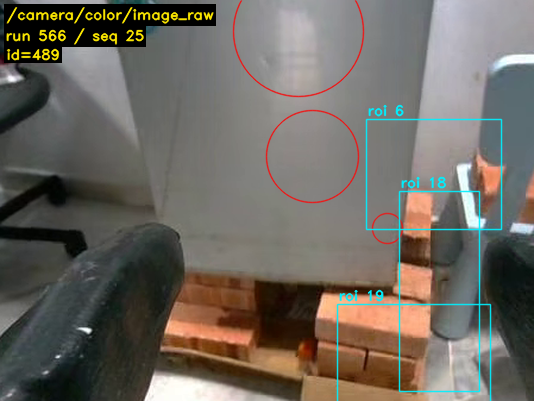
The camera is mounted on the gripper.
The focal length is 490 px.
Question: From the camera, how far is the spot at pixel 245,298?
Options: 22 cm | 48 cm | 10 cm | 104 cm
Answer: 104 cm

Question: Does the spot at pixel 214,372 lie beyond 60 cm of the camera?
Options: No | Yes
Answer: Yes

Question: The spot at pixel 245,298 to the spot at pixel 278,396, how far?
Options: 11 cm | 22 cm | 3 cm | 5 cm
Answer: 22 cm

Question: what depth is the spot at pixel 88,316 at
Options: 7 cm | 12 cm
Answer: 7 cm

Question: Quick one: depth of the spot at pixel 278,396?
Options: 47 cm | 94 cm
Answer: 94 cm

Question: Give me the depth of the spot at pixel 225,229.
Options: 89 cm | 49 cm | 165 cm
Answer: 89 cm

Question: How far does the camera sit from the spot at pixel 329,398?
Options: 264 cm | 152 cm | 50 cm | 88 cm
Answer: 88 cm

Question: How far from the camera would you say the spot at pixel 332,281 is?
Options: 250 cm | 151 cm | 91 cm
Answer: 91 cm

